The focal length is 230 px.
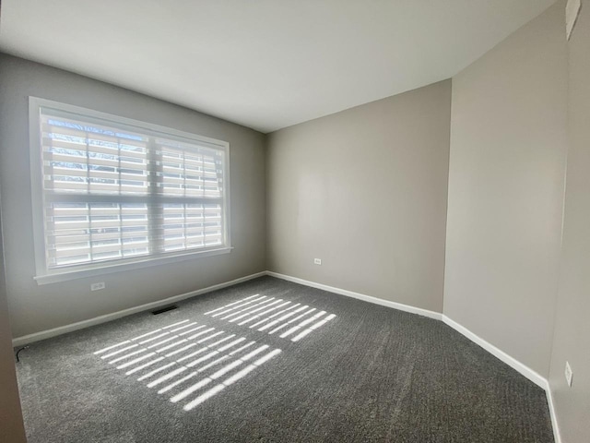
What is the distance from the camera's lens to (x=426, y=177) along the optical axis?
2775 mm

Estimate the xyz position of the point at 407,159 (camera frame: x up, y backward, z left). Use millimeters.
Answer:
(783, -2904, -1410)

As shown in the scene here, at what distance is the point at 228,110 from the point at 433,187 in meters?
3.01

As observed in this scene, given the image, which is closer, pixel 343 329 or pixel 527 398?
pixel 527 398

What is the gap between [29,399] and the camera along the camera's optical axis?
1.60 meters

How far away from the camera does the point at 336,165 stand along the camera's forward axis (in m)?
3.58

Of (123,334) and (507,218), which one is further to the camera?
(123,334)

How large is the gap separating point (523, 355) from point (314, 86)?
3.28m

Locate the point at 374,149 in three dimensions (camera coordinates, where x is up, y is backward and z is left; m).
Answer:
(0.98, -3.17, -1.10)

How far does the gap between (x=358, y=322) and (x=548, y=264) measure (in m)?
1.75

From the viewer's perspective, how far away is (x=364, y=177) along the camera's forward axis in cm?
329

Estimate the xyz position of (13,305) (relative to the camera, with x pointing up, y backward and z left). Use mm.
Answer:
(-797, -2180, 2661)

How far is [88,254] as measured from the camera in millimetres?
2605

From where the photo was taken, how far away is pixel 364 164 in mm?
3277

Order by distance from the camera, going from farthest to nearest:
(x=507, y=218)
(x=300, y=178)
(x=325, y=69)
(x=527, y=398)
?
(x=300, y=178) → (x=325, y=69) → (x=507, y=218) → (x=527, y=398)

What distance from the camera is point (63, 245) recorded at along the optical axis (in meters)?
2.45

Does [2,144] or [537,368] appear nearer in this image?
[537,368]

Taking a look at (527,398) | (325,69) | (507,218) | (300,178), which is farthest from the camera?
(300,178)

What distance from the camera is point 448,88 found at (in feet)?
8.52

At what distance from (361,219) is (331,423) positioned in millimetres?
2425

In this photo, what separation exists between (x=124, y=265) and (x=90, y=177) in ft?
3.53

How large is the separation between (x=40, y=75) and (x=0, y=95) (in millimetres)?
388

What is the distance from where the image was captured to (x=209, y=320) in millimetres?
2754
